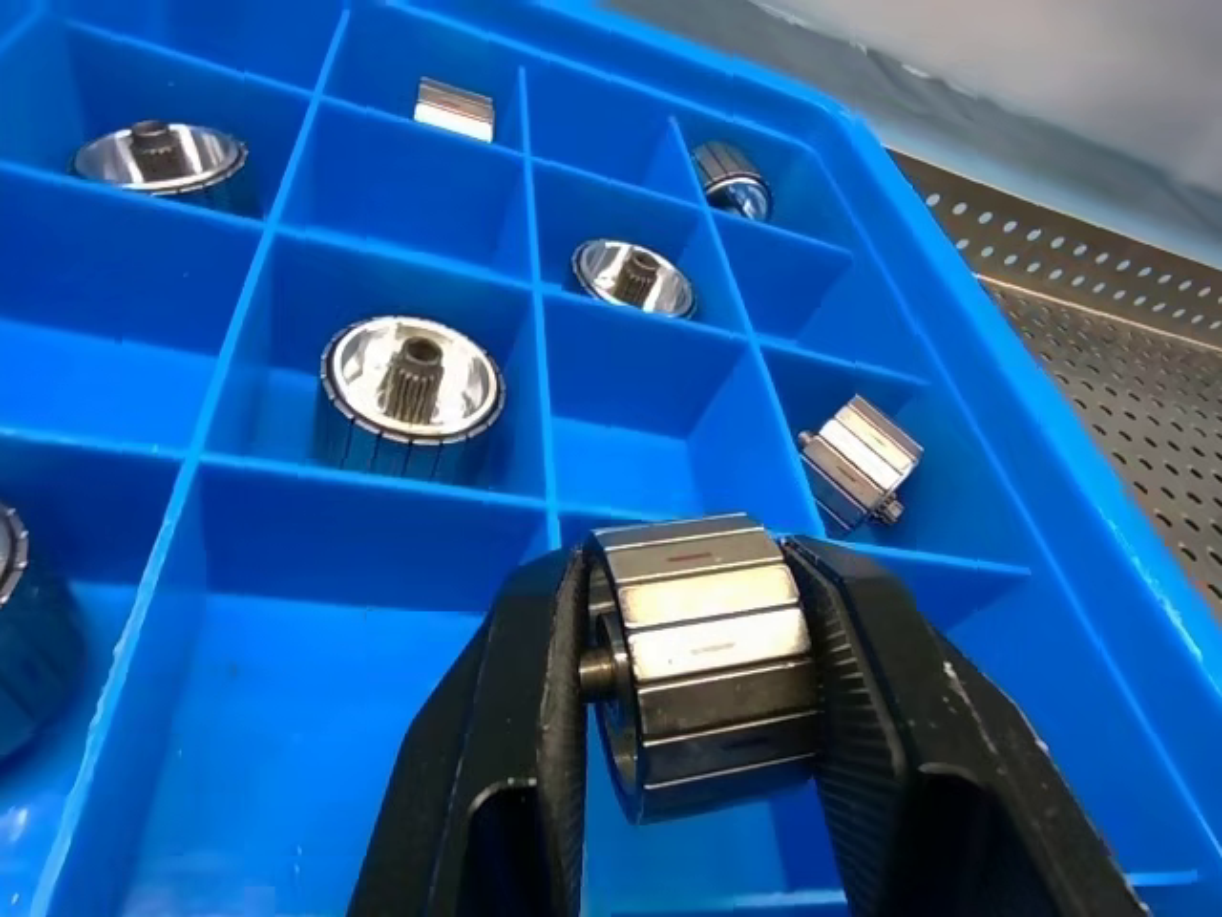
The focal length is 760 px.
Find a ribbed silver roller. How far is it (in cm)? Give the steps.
Location: (409, 390)
Edge pixels: (322, 386), (502, 408)
Size in pixels = √((502 - 322)² + (408 - 386)²) = 181 px
True size ≈ 3.3 cm
Depth = focal length × true size / size in pixels = 760 × 3.3 / 181 = 13.9 cm
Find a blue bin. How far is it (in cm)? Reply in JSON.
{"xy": [277, 602], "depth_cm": 12.9}
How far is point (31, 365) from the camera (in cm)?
14.2
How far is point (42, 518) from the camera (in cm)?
10.8
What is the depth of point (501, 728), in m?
0.064
